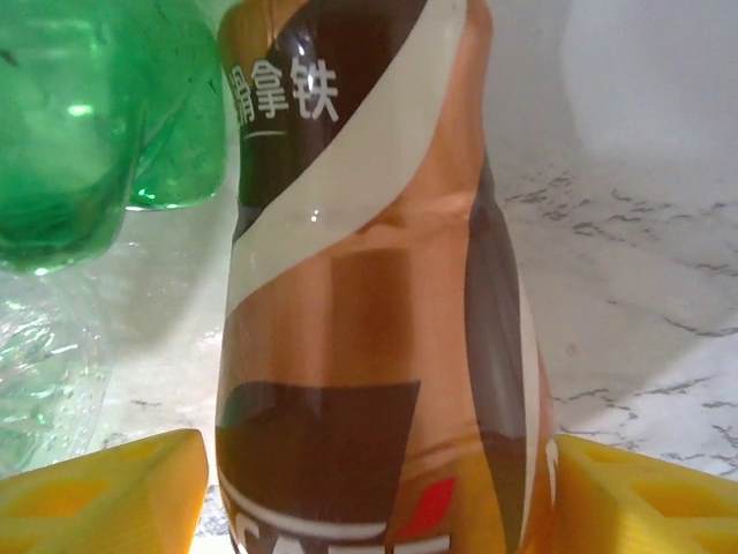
1. Is pixel (656,266) nearer to the camera than pixel (251,510), or the other way round?
Looks like pixel (251,510).
2. Estimate depth: pixel (731,187). (Unit: m) Round it.
I'd say 0.09 meters.
3. Does pixel (644,392) lie beyond 0.06 meters of the camera? Return a boolean.
True
4. Is pixel (39,510) at less than 0.03 meters from the camera? Return a boolean.
False
